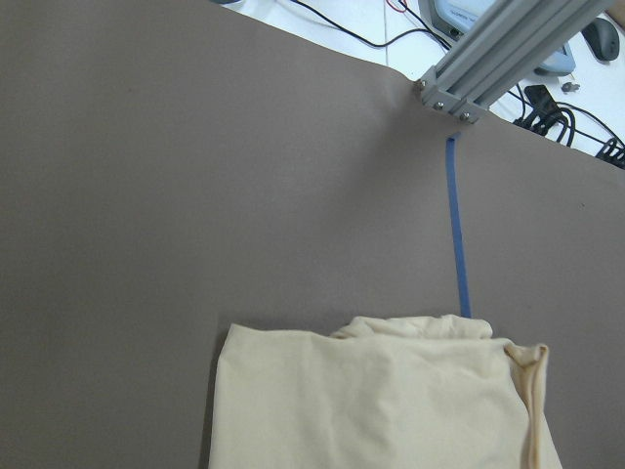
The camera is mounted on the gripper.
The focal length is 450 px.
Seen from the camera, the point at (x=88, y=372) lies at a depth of 235 millimetres.
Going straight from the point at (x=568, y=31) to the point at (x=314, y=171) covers 233 millimetres.
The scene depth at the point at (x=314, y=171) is 353 millimetres.
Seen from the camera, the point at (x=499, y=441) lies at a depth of 317 millimetres.
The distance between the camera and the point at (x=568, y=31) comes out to 362 millimetres.
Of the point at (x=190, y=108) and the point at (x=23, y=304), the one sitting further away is the point at (x=190, y=108).
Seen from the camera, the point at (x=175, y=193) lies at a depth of 296 millimetres.
